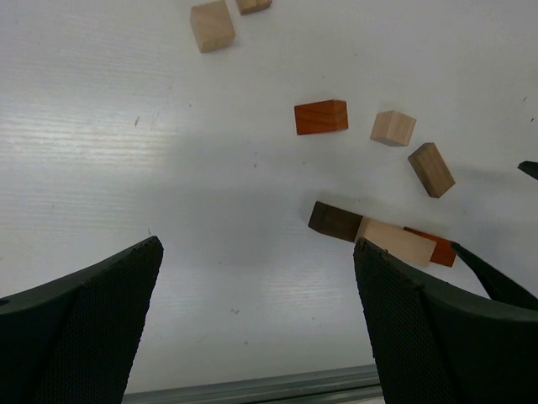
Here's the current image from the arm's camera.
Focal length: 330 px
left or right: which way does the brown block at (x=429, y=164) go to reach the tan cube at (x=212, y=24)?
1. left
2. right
1.
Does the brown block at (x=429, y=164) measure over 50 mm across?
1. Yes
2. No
2.
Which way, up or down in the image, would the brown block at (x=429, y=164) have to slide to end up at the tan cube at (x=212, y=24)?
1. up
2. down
1.
